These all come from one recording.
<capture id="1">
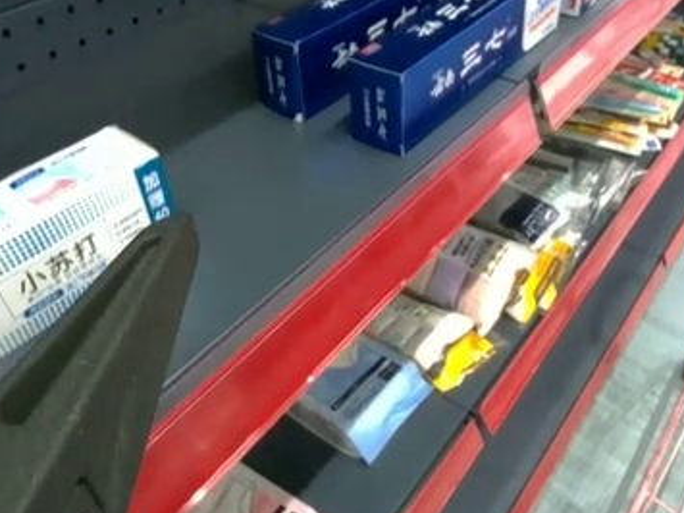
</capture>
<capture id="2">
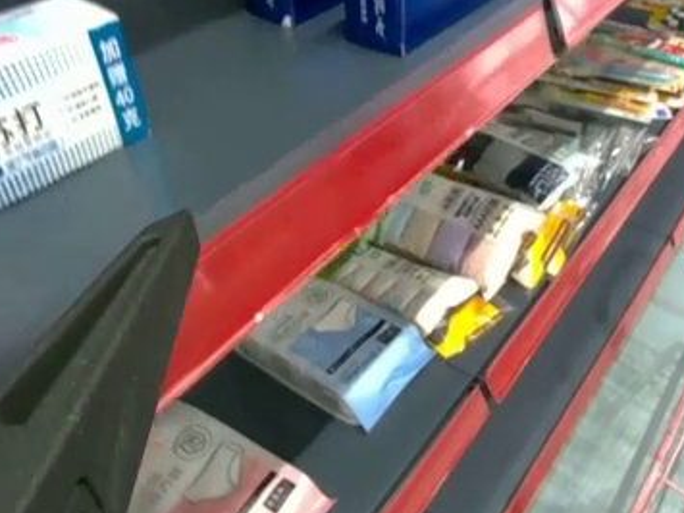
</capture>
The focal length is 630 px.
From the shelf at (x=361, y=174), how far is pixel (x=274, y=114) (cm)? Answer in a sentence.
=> The distance is about 5.0cm.
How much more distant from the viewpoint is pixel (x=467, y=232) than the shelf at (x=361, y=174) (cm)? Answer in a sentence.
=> It's 48.5cm farther away.
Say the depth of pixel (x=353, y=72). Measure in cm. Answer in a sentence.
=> It's roughly 32.7cm from the lens.
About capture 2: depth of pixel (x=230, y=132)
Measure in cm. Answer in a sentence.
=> Its depth is about 29.1cm.
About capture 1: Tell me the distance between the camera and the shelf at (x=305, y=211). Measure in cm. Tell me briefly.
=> Maybe 34.8cm.
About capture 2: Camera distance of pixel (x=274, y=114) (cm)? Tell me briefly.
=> Roughly 29.9cm.
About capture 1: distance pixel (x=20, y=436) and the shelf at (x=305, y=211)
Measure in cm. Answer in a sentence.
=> It comes to 27.0cm.
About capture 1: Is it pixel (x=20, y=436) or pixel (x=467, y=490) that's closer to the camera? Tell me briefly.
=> Pixel (x=20, y=436).
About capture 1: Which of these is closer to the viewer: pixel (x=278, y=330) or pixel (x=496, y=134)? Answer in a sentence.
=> Pixel (x=278, y=330) is closest.
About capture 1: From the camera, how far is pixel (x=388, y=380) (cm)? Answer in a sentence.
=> The depth is 72.4cm.
